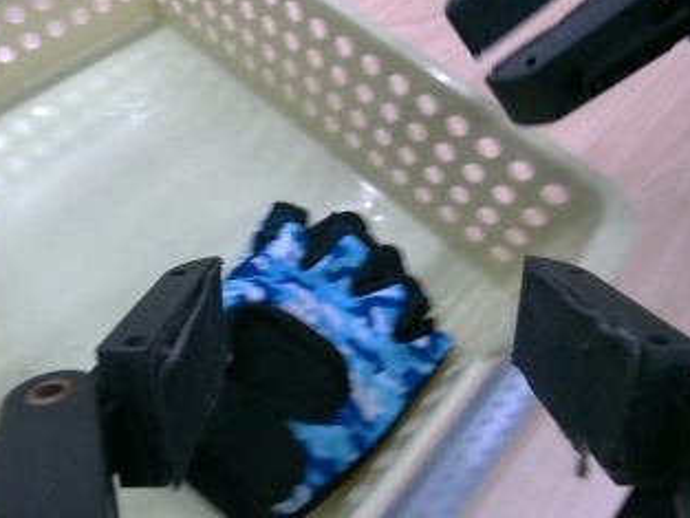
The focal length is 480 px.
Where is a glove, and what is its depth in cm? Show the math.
Location: (338, 347)
Edge pixels: (203, 491), (385, 246)
Apparent span = √((385 - 203)² + (491 - 246)²) = 305 px
Real span ≈ 12.4 cm
Depth = focal length × real span / apparent span = 480 × 12.4 / 305 = 19.5 cm
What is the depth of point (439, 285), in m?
0.23
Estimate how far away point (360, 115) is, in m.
0.23
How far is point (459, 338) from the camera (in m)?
0.22
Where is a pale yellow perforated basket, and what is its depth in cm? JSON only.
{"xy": [98, 122], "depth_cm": 25.8}
